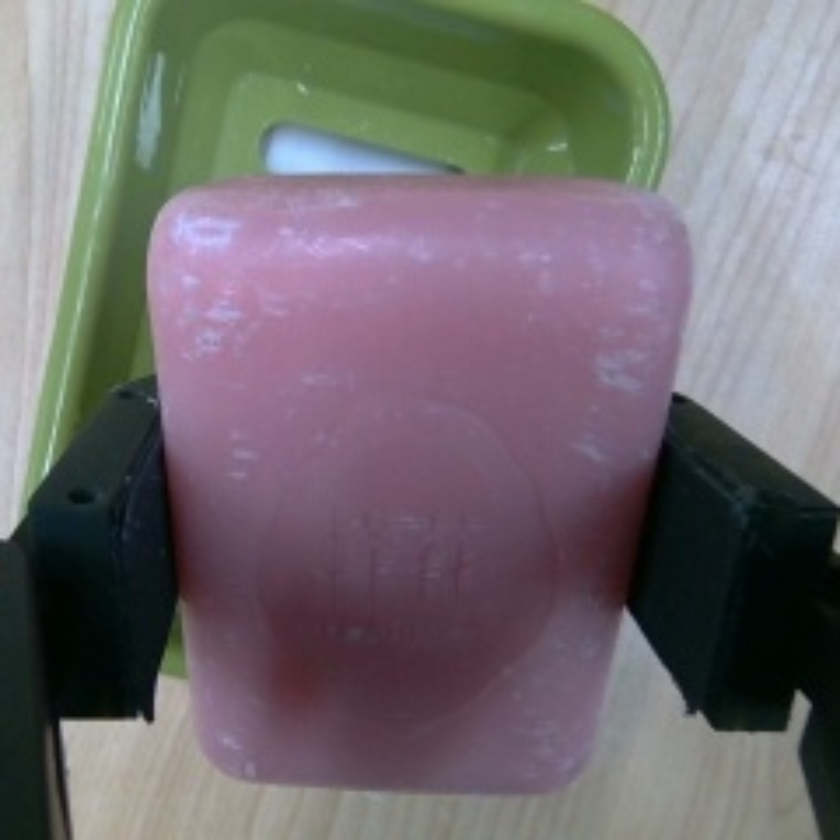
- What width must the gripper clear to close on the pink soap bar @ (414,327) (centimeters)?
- Around 4.9 centimeters across.
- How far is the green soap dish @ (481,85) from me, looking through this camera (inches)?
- I'd say 5.4 inches.
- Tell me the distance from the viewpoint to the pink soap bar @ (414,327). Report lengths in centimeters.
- The camera is 7.0 centimeters from the pink soap bar @ (414,327).
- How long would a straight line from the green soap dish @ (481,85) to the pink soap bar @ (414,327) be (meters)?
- Close to 0.087 meters.
